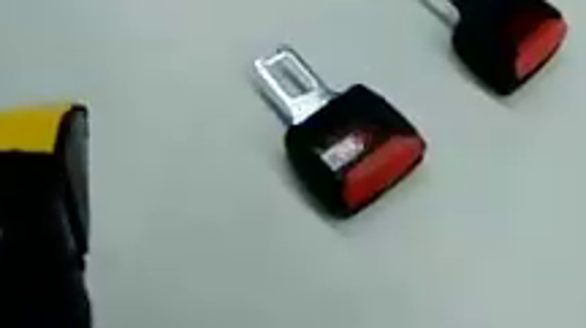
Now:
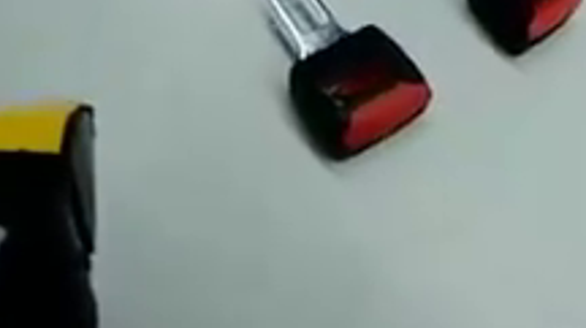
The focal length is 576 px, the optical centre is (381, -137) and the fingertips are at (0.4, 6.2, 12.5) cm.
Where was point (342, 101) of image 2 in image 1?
[338, 161]
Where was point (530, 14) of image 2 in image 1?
[516, 53]
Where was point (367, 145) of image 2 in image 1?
[367, 201]
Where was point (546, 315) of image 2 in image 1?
out of view
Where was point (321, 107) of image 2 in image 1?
[318, 168]
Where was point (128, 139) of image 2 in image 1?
[133, 215]
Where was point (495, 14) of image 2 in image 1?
[481, 57]
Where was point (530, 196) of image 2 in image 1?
[535, 230]
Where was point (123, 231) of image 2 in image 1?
[133, 297]
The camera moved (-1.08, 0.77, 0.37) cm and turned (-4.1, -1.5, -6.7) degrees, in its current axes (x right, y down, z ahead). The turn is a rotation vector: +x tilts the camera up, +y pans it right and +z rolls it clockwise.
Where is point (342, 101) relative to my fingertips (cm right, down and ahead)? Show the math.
Same point in image 1: (338, 161)
Lens distortion: too large to triangulate
Depth by eye: about 22.0 cm
Right of the camera: about -1.6 cm
Down from the camera: about 9.7 cm
From the fingertips = (right, down, depth) - fingertips = (-1.6, 9.7, 22.0) - (0.4, 6.2, 12.5) = (-2.0, 3.5, 9.5) cm
Between the fingers? no
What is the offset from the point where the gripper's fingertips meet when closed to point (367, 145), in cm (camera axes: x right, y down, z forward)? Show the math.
Same point in image 1: (367, 201)
Lens distortion: too large to triangulate
Depth by eye: about 22.3 cm
Right of the camera: about -0.6 cm
Down from the camera: about 11.9 cm
From the fingertips = (right, down, depth) - fingertips = (-0.6, 11.9, 22.3) - (0.4, 6.2, 12.5) = (-1.0, 5.7, 9.8) cm
Between the fingers? no
